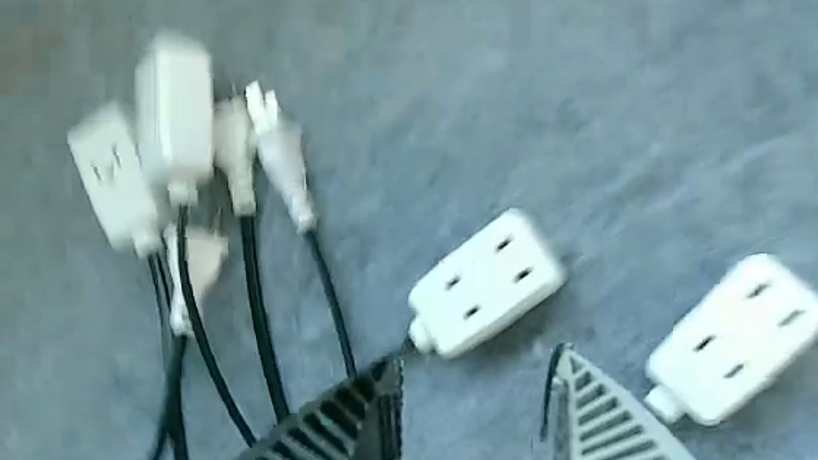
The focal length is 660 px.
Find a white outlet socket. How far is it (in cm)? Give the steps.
Position in the image: (486, 282)
Opposite edges: (412, 339), (544, 240)
Span in the image = sqrt((544 - 412)**2 + (339 - 240)**2) = 165 px
Real span ~ 6.0 cm
Distance from the camera = focal length * real span / span in the image = 660 * 6.0 / 165 = 24.0 cm
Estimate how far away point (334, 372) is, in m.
0.264
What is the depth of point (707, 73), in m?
0.222
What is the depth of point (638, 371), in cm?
22.3
